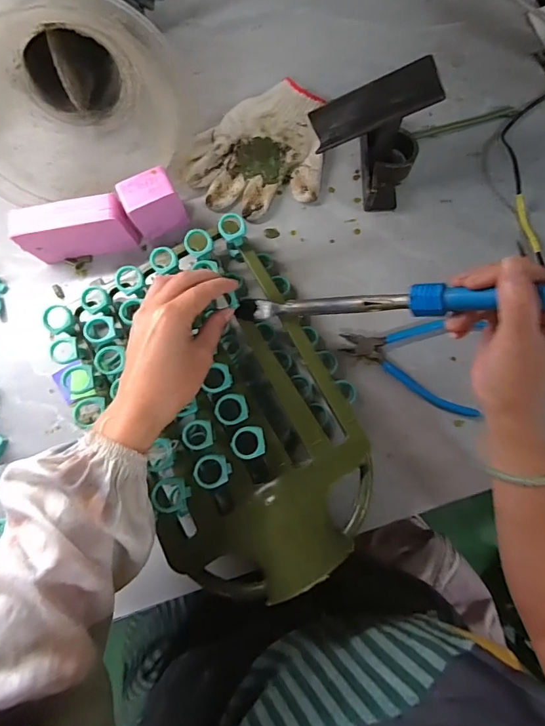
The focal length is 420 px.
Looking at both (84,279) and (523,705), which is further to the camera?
(84,279)

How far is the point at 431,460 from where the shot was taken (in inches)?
16.69

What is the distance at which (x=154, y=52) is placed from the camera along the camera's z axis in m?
0.361

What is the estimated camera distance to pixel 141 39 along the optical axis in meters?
0.348

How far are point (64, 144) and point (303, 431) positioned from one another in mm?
412

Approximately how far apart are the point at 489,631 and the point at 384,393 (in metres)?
0.292

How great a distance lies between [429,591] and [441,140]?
0.514 m

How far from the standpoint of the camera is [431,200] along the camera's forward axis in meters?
0.478

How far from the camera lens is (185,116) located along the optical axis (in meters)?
0.499

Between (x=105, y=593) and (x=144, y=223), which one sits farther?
(x=144, y=223)

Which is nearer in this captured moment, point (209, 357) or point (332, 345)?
point (209, 357)

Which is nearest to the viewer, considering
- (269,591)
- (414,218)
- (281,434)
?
(269,591)

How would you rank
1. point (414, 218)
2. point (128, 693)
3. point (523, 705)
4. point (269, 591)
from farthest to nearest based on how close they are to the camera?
point (128, 693) → point (414, 218) → point (269, 591) → point (523, 705)

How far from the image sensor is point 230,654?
46.2cm

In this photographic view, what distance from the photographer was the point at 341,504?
420mm

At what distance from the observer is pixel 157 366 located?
0.329 metres

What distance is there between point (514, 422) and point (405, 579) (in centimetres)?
25.5

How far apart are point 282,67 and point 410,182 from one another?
0.246 metres

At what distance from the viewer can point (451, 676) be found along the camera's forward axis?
29.1cm

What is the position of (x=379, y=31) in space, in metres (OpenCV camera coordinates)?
(0.149, -0.461, 0.532)

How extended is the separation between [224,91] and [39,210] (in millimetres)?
282

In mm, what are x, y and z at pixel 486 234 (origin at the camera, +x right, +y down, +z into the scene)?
(248, -150, 466)

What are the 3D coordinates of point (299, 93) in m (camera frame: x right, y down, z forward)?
(0.033, -0.329, 0.480)
